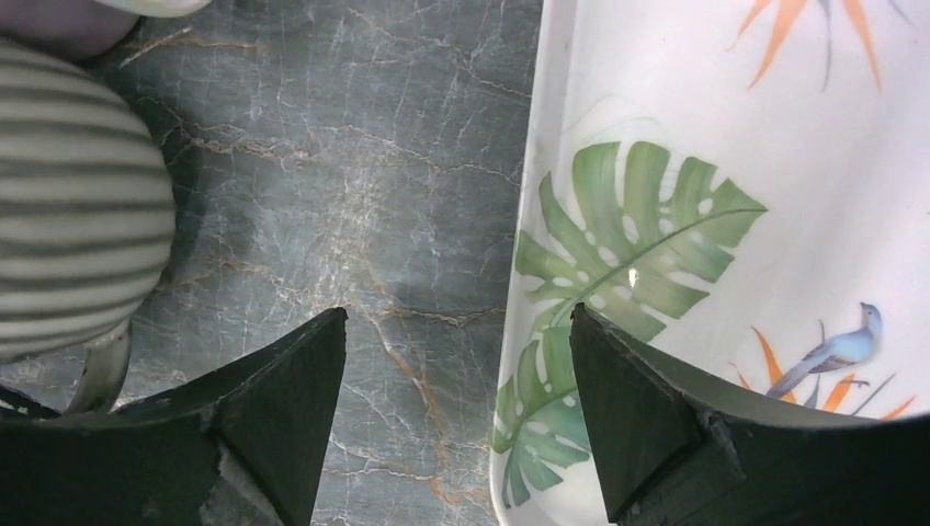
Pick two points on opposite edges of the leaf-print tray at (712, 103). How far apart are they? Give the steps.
Actual size ≈ 13.2 cm
Edge pixels: (513, 262), (919, 262)
Apparent size = 919 − 513 = 406 px
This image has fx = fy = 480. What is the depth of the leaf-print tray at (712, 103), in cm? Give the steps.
Distance = focal length × actual size / apparent size = 480 × 13.2 / 406 = 15.6 cm
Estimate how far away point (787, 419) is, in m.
0.063
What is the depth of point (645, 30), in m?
0.158
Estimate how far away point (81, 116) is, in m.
0.135
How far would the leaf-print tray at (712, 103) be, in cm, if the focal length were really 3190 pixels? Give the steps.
Distance = focal length × actual size / apparent size = 3190 × 13.2 / 406 = 103.7 cm
